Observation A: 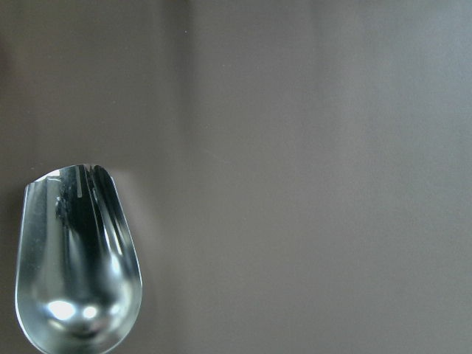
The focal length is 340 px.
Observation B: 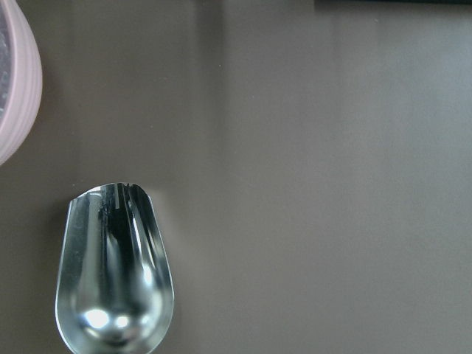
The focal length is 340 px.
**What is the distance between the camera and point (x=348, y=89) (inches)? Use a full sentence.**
From the lens, point (x=348, y=89) is about 12.2 inches away.

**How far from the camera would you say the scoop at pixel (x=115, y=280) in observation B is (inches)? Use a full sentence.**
The distance from the camera to the scoop at pixel (x=115, y=280) in observation B is 11.2 inches.

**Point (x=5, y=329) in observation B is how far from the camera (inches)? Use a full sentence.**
Measured from the camera, point (x=5, y=329) in observation B is 12.2 inches away.

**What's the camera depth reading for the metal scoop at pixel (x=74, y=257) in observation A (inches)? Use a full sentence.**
The metal scoop at pixel (x=74, y=257) in observation A lies at roughly 10.5 inches from the camera.

